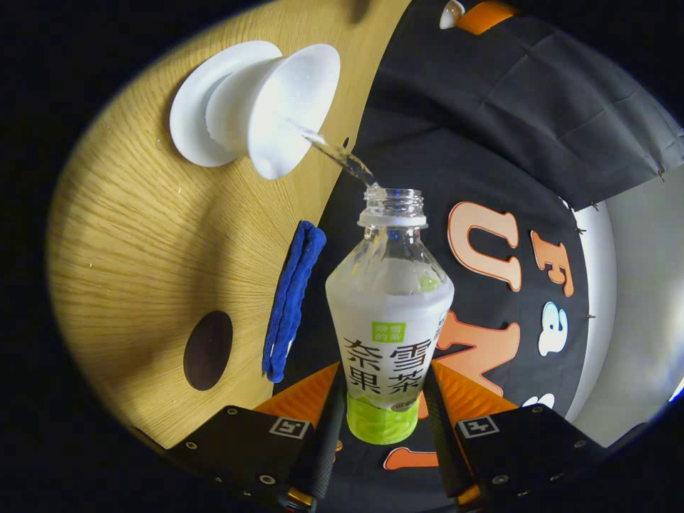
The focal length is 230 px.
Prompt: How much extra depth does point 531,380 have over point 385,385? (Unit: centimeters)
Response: 38 cm

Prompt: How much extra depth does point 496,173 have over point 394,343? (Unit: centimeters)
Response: 66 cm

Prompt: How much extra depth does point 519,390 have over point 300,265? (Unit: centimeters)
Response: 7 cm

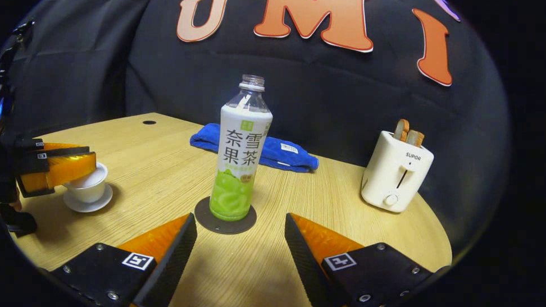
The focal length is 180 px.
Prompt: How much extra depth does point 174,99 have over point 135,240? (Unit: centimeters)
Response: 56 cm

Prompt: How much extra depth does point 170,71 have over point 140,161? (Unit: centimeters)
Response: 27 cm

